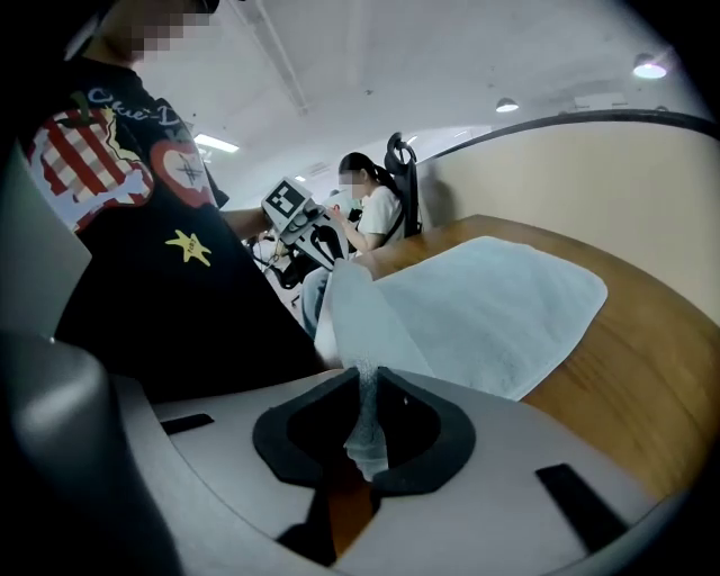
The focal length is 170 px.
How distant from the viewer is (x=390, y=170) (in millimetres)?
795

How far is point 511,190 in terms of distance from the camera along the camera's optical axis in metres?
0.370

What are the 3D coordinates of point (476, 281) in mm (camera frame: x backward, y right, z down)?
(-252, 180, -7)

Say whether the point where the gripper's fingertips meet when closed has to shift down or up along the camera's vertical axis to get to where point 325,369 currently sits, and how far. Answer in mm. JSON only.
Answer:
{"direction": "down", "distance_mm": 62}

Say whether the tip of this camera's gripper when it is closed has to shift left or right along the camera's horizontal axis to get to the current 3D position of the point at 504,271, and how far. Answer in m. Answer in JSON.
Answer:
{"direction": "right", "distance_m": 0.244}

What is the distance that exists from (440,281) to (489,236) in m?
0.243

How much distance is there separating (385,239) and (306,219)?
586mm

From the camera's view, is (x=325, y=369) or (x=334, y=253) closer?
(x=325, y=369)

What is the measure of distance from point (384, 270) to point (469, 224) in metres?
0.349

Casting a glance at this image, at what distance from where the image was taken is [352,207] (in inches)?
55.13

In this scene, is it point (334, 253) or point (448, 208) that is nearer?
point (334, 253)

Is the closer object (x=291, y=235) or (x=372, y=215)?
(x=291, y=235)

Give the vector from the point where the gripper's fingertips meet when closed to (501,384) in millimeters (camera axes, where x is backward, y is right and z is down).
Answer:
(-14, 132, 38)

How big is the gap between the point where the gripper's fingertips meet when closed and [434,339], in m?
0.123

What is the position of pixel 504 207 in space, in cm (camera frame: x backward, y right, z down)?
(-42.3, 43.7, -25.0)

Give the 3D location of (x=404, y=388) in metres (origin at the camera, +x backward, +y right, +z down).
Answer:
(-0.077, 0.019, 0.051)

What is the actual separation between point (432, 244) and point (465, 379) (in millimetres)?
393

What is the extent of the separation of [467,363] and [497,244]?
31.1 cm

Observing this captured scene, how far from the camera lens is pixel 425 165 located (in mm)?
783

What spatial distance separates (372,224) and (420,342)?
28.39 inches

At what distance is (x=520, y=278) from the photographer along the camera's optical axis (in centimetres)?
21.7

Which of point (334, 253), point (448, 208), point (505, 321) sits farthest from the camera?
point (448, 208)

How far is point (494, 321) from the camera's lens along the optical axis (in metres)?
0.181

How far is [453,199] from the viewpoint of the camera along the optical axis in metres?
0.681

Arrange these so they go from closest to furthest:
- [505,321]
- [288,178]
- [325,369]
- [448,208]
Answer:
[505,321], [325,369], [288,178], [448,208]

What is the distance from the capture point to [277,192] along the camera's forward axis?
0.836ft

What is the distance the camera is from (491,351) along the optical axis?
15.2 centimetres
